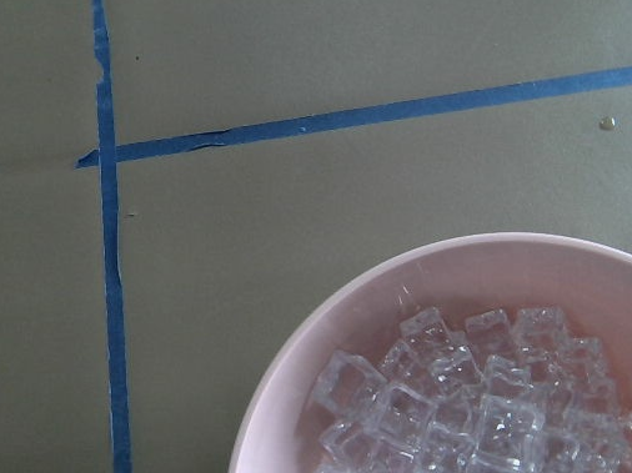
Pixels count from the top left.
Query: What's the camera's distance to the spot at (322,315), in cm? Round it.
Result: Depth: 21 cm.
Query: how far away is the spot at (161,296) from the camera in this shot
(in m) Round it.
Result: That's 0.31 m.
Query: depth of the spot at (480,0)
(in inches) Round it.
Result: Roughly 13 in from the viewpoint.
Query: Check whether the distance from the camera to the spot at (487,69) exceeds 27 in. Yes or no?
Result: no
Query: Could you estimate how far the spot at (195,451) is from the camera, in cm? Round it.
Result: Roughly 30 cm from the viewpoint.
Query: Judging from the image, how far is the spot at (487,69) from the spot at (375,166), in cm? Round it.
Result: I'd say 8 cm.
